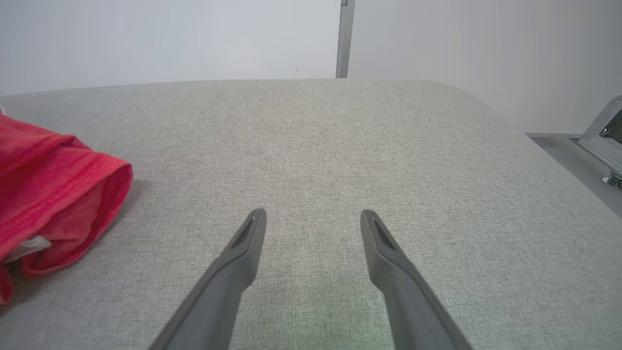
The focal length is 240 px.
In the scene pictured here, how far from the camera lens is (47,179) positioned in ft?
0.468

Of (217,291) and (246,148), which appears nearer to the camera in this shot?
(217,291)

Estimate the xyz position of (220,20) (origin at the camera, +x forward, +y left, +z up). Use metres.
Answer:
(0.514, 0.196, 0.337)

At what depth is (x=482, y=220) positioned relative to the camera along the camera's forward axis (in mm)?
189

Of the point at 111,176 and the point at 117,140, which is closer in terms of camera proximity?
the point at 111,176

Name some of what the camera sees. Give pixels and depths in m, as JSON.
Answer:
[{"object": "garment", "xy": [54, 189], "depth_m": 0.141}]

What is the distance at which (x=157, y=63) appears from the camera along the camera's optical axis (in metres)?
0.563

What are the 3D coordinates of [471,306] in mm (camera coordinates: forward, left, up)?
(143, -100, -82)

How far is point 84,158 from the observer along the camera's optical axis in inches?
6.25

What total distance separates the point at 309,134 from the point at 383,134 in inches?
3.34

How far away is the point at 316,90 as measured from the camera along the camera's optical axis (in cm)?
35.7

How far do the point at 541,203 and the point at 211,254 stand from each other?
0.284 meters

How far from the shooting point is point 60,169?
0.488 feet

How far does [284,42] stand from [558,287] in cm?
60.4

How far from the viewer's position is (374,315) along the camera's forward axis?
0.461 ft

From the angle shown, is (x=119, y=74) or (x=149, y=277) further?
(x=119, y=74)

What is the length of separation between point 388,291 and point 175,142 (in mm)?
246

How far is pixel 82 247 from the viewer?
16.0cm
